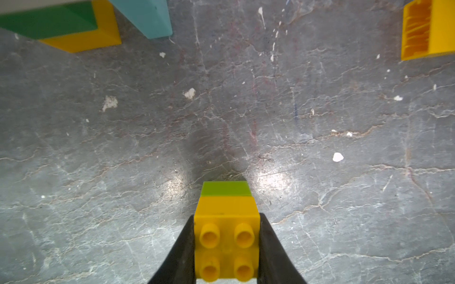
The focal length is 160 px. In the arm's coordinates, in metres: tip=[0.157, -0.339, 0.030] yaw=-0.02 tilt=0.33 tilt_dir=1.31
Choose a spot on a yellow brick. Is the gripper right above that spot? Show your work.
Yellow brick: pixel (226, 236)
Where the gripper would land: (227, 225)
Offset right in the image ≈ -0.002 m
Offset up in the image ≈ 0.011 m (measured in the arm's xy plane; from this camera angle, the point appears below the landing spot)
Image right, in the arm's axes = (cos(yaw), sin(yaw)) = (cos(-0.02), sin(-0.02)) = (1.000, -0.020)
Image up, in the arm's axes = (-sin(yaw), cos(yaw)) = (0.020, 1.000)
Move = offset right · image right + offset up · image up = -0.002 · (1.000, -0.020) + 0.011 · (0.020, 1.000) = (-0.002, 0.011) m
New position = tip + move = (0.157, -0.339) + (-0.002, 0.011) = (0.155, -0.328) m
Length of the move = √((-0.002)² + 0.011²) = 0.011 m
Lined up (within 0.02 m)? 0.011 < 0.02, so yes
